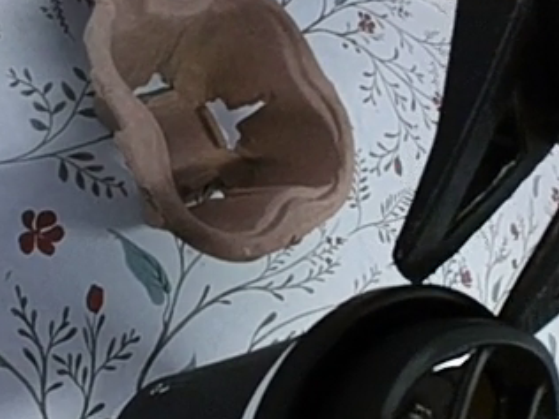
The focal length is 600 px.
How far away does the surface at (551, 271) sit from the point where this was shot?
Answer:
Estimated at 0.126 metres.
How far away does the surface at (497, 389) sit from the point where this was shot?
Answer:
Estimated at 0.130 metres.
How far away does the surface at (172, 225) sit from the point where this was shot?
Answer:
Estimated at 0.175 metres.
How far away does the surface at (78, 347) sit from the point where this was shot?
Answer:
Estimated at 0.190 metres.
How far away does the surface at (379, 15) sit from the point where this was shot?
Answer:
Estimated at 0.368 metres.
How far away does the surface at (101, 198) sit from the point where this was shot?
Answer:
Estimated at 0.211 metres.
